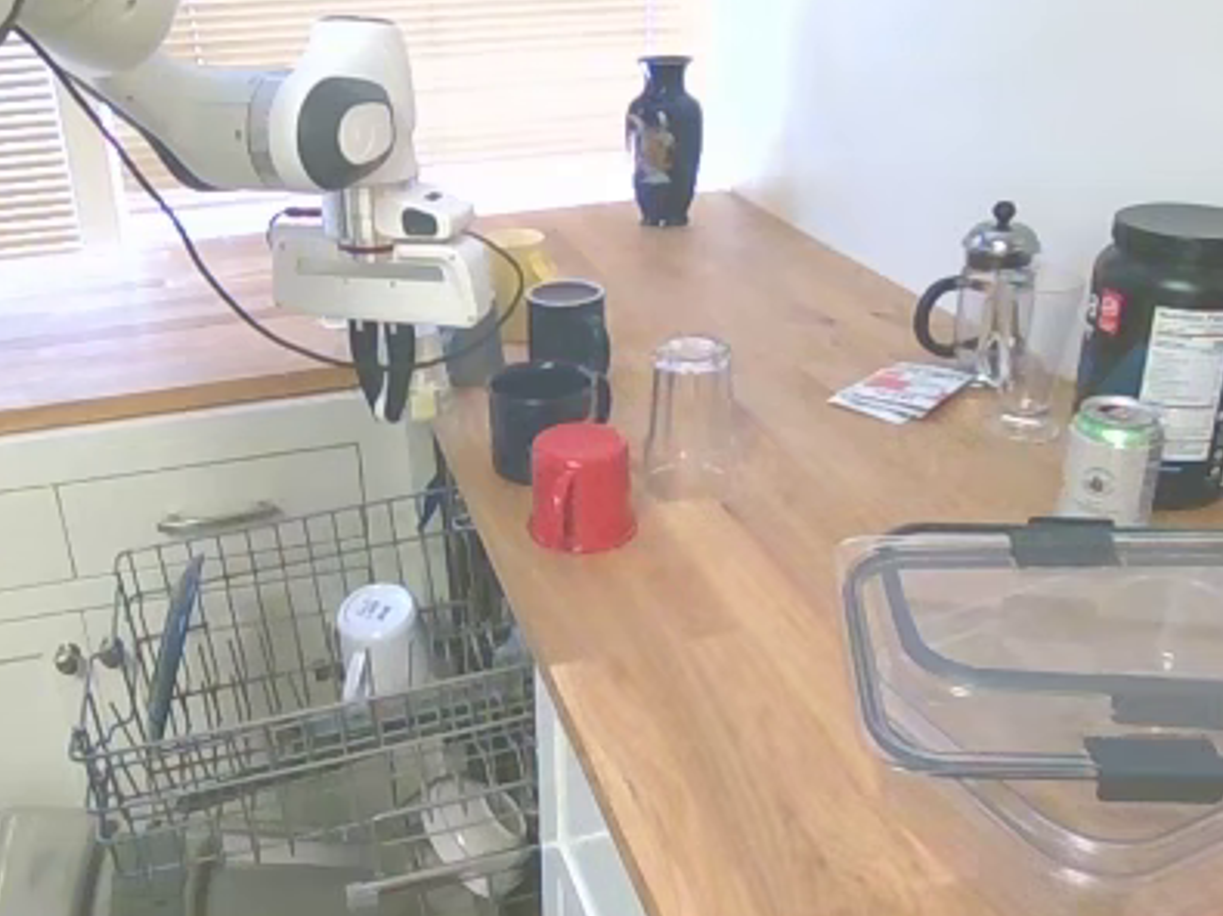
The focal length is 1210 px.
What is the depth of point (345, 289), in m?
1.066
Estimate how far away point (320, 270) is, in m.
1.072
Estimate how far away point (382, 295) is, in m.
1.054
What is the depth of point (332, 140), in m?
0.903
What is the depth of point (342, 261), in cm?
106.1
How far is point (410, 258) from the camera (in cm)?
103.1
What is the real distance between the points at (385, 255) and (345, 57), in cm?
17.2
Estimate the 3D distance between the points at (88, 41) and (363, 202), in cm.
31.7
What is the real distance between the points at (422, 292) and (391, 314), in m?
0.038
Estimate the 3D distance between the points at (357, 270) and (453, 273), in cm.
9.4
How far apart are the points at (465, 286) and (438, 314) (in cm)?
4.0
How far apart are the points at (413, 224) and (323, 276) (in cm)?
11.3
